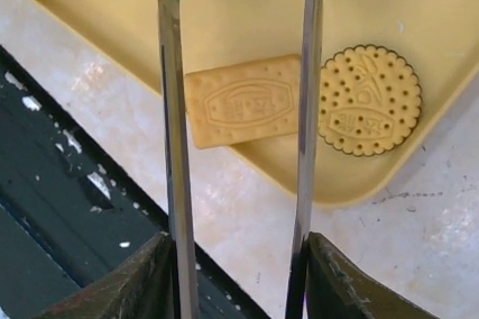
### Estimate the brown biscuit located at (243, 94)'s real width, not how big it looks in the image.
around 35 mm

### How long does the brown biscuit located at (243, 94) measure from end to end?
around 52 mm

